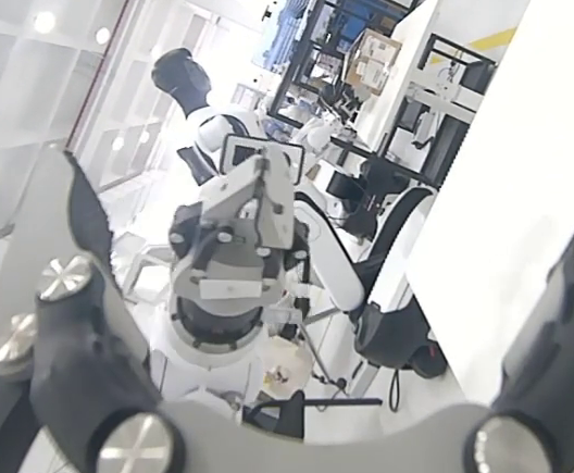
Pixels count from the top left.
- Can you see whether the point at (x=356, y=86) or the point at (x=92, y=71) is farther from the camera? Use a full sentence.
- Of the point at (x=356, y=86) and the point at (x=92, y=71), the one with the larger depth is the point at (x=92, y=71).
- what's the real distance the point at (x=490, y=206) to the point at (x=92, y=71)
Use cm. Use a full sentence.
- As the crow flies, the point at (x=490, y=206) to the point at (x=92, y=71) is 596.9 centimetres.
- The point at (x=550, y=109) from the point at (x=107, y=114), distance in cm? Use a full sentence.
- A string stretched from the point at (x=550, y=109) to the point at (x=107, y=114) would measure 593.4 centimetres.
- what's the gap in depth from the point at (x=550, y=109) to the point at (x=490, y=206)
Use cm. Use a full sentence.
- Compared with the point at (x=550, y=109), the point at (x=490, y=206) is farther from the lens by 6.7 centimetres.
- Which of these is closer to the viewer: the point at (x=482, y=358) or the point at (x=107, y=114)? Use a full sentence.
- Of the two, the point at (x=482, y=358) and the point at (x=107, y=114), the one nearest the camera is the point at (x=482, y=358).
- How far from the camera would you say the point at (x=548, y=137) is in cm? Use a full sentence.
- The range from the camera to the point at (x=548, y=137) is 42.5 centimetres.
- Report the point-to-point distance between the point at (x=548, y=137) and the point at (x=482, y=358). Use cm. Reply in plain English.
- Straight-line distance, the point at (x=548, y=137) to the point at (x=482, y=358): 20.4 centimetres.
